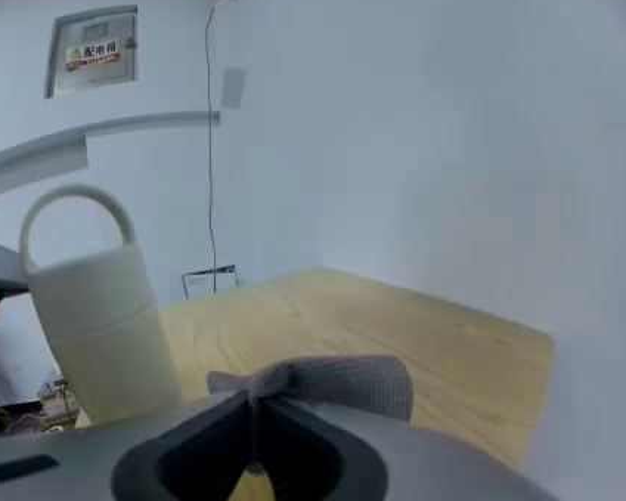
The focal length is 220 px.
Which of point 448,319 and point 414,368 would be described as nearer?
point 414,368

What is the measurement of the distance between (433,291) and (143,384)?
488 millimetres

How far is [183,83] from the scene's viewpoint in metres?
0.83

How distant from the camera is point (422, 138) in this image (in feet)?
1.31

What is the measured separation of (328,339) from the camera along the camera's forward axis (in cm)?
31.1

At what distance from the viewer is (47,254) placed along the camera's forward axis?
23.51 inches

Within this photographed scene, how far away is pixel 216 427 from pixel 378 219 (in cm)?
51.9

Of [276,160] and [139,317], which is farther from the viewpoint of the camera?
[276,160]

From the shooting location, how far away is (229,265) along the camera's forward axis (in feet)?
3.62

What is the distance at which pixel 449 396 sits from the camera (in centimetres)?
19.4

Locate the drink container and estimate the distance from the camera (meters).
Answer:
(101,318), 0.058 meters

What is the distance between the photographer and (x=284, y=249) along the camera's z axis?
0.90 m

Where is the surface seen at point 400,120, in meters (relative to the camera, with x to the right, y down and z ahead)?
(0.182, -0.257, 0.426)

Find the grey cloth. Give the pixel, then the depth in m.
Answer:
(337, 383), 0.094 m

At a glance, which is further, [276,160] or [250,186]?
[250,186]

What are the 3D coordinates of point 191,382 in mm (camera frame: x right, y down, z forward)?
(-138, 156, 207)

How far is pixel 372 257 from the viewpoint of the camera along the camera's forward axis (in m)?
0.56

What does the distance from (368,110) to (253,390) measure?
565 millimetres

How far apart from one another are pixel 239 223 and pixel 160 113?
0.66m
